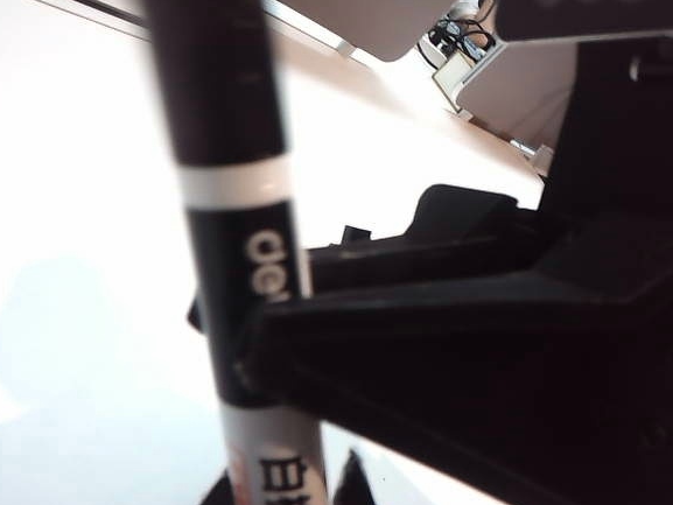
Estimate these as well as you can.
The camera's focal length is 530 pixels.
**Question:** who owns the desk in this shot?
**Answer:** Can't tell from the photo who owns it.

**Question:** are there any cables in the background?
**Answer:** Yes, there are some dark cables near the top right.

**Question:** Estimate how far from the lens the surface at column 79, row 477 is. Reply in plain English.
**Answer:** It's roughly 18.3 cm from the lens.

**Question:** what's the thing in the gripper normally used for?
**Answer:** It's a marker, normally used for writing or drawing, likely on a whiteboard.

